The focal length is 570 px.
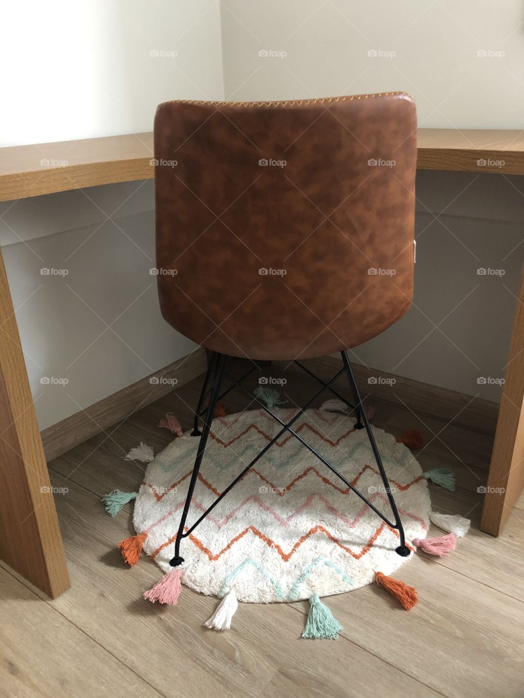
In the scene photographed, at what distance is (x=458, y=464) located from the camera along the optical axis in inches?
59.4

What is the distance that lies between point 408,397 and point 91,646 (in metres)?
1.15

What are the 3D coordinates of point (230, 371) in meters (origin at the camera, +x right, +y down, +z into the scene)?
(-0.12, 0.08, 2.05)

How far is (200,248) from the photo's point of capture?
0.99 metres

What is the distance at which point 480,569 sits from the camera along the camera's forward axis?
118 cm

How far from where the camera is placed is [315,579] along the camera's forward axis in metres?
1.15

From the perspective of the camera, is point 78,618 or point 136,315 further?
point 136,315

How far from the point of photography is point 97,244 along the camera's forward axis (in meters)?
1.57

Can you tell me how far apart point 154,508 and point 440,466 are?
29.4 inches

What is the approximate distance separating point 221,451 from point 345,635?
2.09ft

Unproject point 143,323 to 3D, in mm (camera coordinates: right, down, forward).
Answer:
(-374, -80, 1785)

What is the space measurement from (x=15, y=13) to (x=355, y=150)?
908mm

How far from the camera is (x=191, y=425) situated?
171cm

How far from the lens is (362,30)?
60.2 inches

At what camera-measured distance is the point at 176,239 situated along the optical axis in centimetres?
102

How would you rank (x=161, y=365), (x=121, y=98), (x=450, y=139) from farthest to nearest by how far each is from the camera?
(x=161, y=365) → (x=121, y=98) → (x=450, y=139)

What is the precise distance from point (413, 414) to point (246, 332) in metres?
0.91

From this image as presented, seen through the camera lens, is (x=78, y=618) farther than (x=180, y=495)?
No

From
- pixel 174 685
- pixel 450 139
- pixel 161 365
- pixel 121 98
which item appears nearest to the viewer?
pixel 174 685

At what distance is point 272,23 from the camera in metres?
1.70

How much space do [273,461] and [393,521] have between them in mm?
357

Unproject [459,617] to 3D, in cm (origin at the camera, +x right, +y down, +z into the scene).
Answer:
(37, 51, 107)
